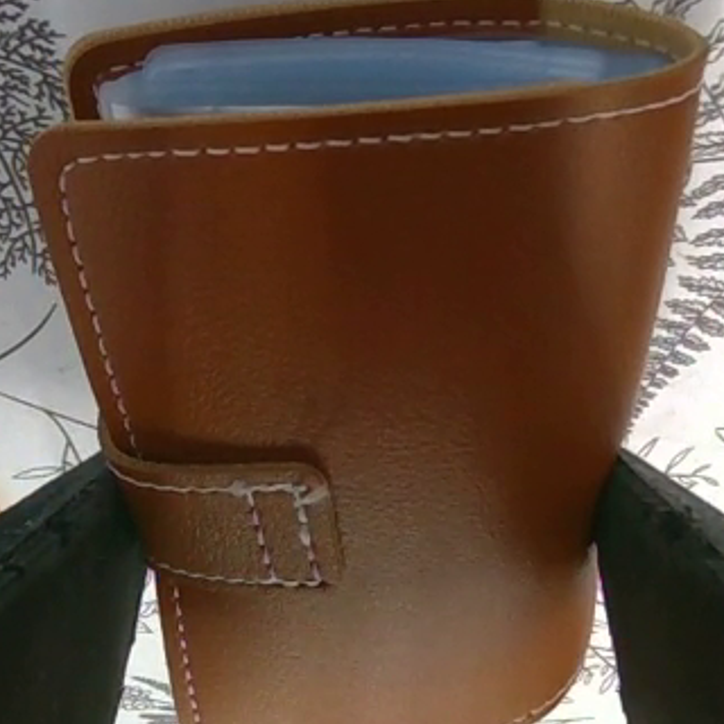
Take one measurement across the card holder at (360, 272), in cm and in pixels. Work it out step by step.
Real size: about 6.7 cm
Edges: (100, 407), (643, 358)
Size in the image = sqrt((643 - 100)^2 + (407 - 358)^2) = 545 px
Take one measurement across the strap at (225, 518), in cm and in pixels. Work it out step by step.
Real size: about 2.7 cm
Edges: (128, 503), (338, 536)
Size in the image = sqrt((338 - 128)^2 + (536 - 503)^2) = 213 px
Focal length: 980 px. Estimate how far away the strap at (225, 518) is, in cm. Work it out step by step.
Distance = focal length * real size / size in the image = 980 * 2.7 / 213 = 12.4 cm
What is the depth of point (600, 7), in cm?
10.8
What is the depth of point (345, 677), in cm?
13.6
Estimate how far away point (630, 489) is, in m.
0.12
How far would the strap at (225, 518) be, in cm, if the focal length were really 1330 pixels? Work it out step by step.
Distance = focal length * real size / size in the image = 1330 * 2.7 / 213 = 16.9 cm
